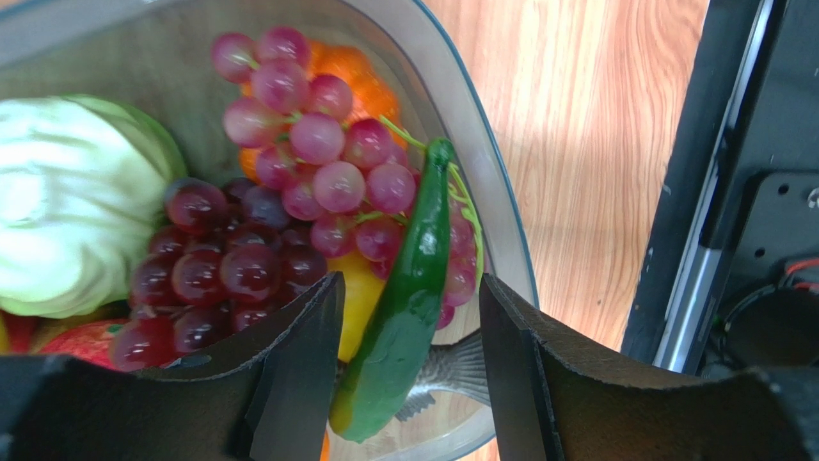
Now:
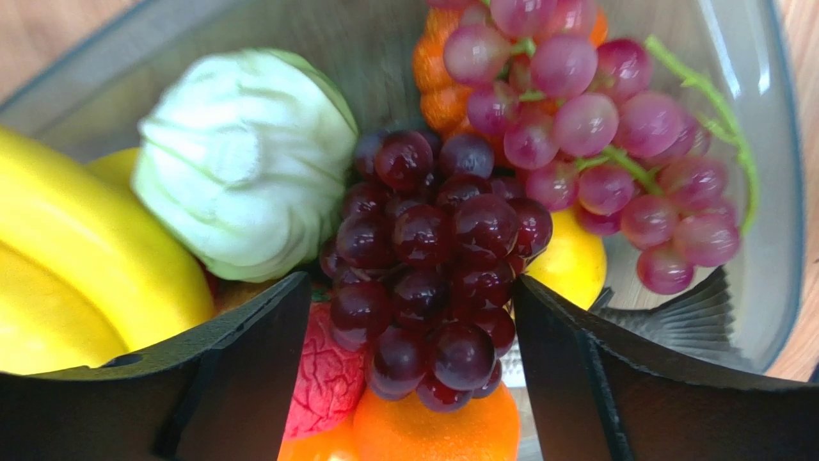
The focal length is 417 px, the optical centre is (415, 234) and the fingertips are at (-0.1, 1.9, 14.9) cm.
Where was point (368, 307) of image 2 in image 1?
[148, 341]
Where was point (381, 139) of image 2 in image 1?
[179, 188]
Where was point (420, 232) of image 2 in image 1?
[196, 274]
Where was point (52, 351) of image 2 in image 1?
out of view
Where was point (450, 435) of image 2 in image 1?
out of view
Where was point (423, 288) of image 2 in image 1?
[200, 324]
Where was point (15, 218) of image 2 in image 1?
out of view
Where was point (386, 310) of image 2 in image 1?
[166, 344]
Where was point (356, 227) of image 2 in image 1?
[147, 267]
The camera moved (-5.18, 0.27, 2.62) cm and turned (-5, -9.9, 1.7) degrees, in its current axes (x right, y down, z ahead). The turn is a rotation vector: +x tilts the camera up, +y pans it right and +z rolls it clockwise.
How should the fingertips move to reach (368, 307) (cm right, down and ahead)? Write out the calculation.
Match in image 1: (148, 341)
Lens distortion: small
With the camera's turn undone = (148, 341) rotated by (5, 9.9, -1.7) degrees = (246, 302)
Parallax in x = 246 - 368 = -122 px
Pixels from centre = 246 - 415 = -169 px
Depth = (focal length * move right - pixels from centre * move ahead) / parallax = (417 * (-5.18) - (-169) * 2.62) / (-122) = (-2160.06 - (-442.78)) / (-122) = -1717.28 / (-122) = 14.1 cm
Right of the camera = (x - centre x) * depth / focal length = (368 - 415) * 14.1 / 417 = -1.6 cm
Down from the camera = (y - centre y) * depth / focal length = (307 - 234) * 14.1 / 417 = 2.5 cm
Offset = (right, down, depth) - fingertips = (-1.6, 2.5, 14.1) - (-0.1, 1.9, 14.9) = (-1.5, 0.6, -0.8) cm
Would the fingertips close on that exact spot? yes
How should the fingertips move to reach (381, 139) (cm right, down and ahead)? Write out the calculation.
Match in image 1: (179, 188)
Lens distortion: small
With the camera's turn undone = (179, 188) rotated by (5, 9.9, -1.7) degrees = (263, 161)
Parallax in x = 263 - 381 = -118 px
Pixels from centre = 263 - 415 = -152 px
Depth = (focal length * move right - pixels from centre * move ahead) / parallax = (417 * (-5.18) - (-152) * 2.62) / (-118) = (-2160.06 - (-398.24)) / (-118) = -1761.82 / (-118) = 14.9 cm
Right of the camera = (x - centre x) * depth / focal length = (381 - 415) * 14.9 / 417 = -1.2 cm
Down from the camera = (y - centre y) * depth / focal length = (139 - 234) * 14.9 / 417 = -3.4 cm
Offset = (right, down, depth) - fingertips = (-1.2, -3.4, 14.9) - (-0.1, 1.9, 14.9) = (-1.1, -5.3, 0.0) cm
Would the fingertips close on that exact spot? no
